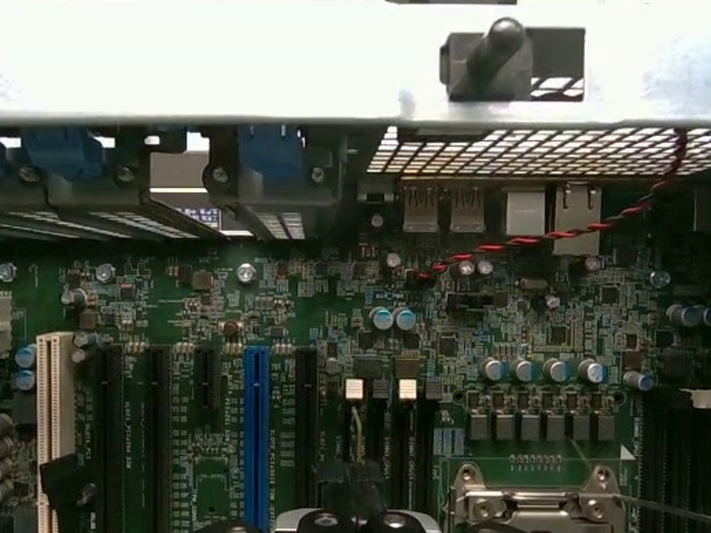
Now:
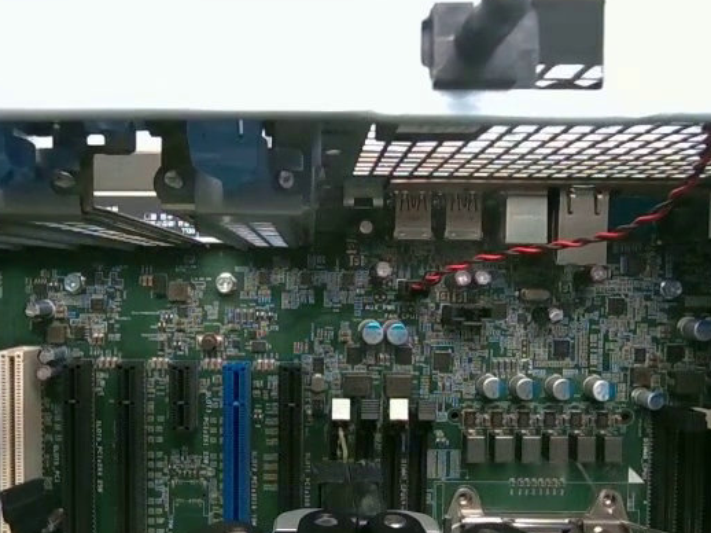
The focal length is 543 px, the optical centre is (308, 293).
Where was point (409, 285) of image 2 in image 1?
[417, 274]
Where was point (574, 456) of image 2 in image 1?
[570, 434]
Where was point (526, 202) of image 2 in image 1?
[525, 197]
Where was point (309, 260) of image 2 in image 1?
[324, 252]
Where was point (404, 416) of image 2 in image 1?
[412, 396]
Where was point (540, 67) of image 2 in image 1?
[534, 80]
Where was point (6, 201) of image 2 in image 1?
[74, 193]
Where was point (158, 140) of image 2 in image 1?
[206, 141]
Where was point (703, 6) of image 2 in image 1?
[660, 36]
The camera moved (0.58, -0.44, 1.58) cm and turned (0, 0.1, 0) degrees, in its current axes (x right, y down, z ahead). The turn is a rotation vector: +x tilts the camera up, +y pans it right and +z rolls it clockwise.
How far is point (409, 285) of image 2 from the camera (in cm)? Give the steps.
In image 1: (417, 274)
Lens distortion: small
Corrected for the turn = (417, 274) rotated by (0, -0.1, 0) degrees = (416, 274)
Disparity in y = 274 - 285 = -11 px
Pixels from centre = 274 - 293 = -19 px
Depth = (focal length · move down - pixels from centre · move ahead) / disparity = (543 · (-0.44) - (-19) · 1.58) / (-11) = (-238.92 - (-30.02)) / (-11) = -208.9 / (-11) = 19.0 cm
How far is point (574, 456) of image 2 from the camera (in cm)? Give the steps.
In image 1: (570, 434)
Lens distortion: small
Corrected for the turn = (570, 434) rotated by (0, -0.1, 0) degrees = (569, 434)
Disparity in y = 434 - 456 = -22 px
Pixels from centre = 434 - 293 = 141 px
Depth = (focal length · move down - pixels from centre · move ahead) / disparity = (543 · (-0.44) - 141 · 1.58) / (-22) = (-238.92 - 222.78) / (-22) = -461.7 / (-22) = 21.0 cm
